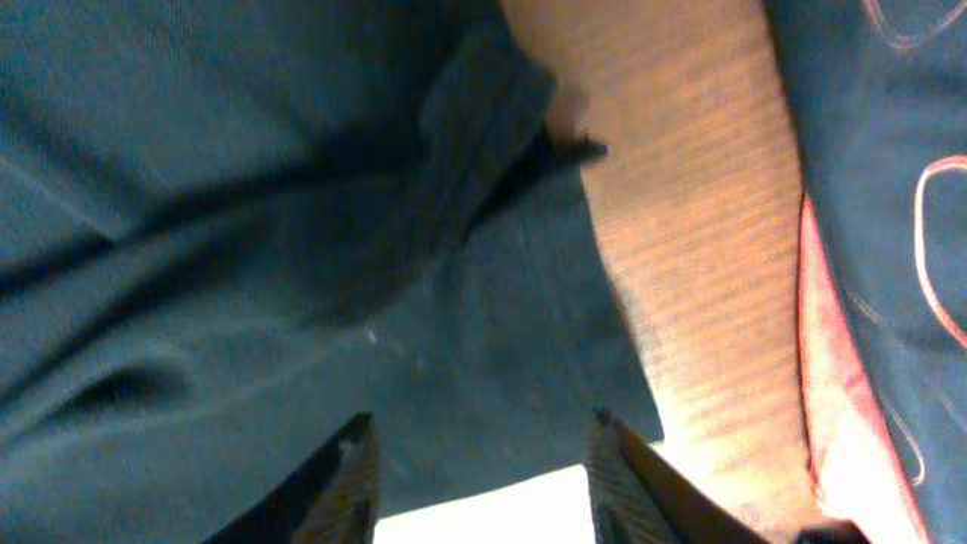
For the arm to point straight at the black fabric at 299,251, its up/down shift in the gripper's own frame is 0.7 inches up.
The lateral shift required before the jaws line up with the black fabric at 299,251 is 2.0 inches left.
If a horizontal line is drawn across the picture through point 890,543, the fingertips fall above it.
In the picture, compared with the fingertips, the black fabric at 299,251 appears higher.
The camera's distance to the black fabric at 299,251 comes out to 5.4 inches.
